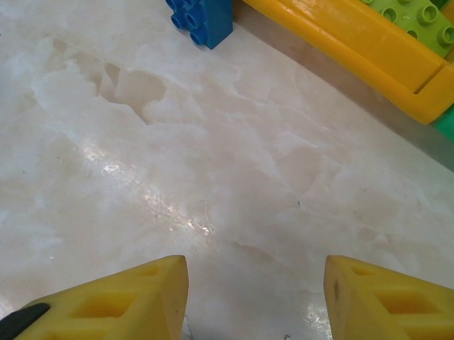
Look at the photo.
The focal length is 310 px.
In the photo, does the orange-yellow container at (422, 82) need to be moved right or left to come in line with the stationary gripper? Left
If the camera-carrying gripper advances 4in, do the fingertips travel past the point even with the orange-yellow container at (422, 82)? Yes
